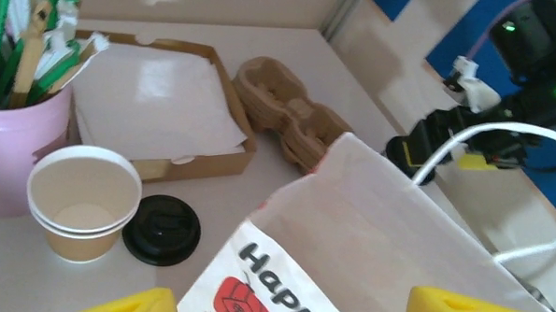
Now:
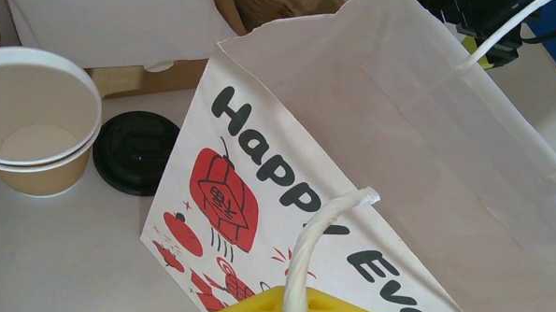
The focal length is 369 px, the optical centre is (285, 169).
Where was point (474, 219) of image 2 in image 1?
hidden
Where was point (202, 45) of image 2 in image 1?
[218, 143]
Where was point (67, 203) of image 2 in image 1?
[97, 268]
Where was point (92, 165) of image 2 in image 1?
[120, 238]
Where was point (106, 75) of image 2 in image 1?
[140, 165]
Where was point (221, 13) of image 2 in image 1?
[234, 119]
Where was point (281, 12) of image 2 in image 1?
[282, 119]
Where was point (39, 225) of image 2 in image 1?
[72, 286]
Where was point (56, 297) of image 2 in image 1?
out of view
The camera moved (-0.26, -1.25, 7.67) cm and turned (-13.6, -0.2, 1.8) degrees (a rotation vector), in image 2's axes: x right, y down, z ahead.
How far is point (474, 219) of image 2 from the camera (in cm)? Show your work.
Match in image 1: hidden, so can't triangulate
Estimated depth ≈ 23.3 cm
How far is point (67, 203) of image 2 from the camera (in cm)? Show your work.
Match in image 1: (97, 268)
Lens distortion: small
With the camera's turn undone = (97, 268) rotated by (13.6, 0.2, -1.8) degrees = (107, 184)
Disparity in x = 107 - 67 = 40 px
Pixels from centre = 107 - 285 = -178 px
Depth = (focal length * move right - pixels from centre * move ahead) / disparity = (369 * (-0.26) - (-178) * 7.67) / 40 = (-95.94 - (-1365.26)) / 40 = 1269.32 / 40 = 31.7 cm
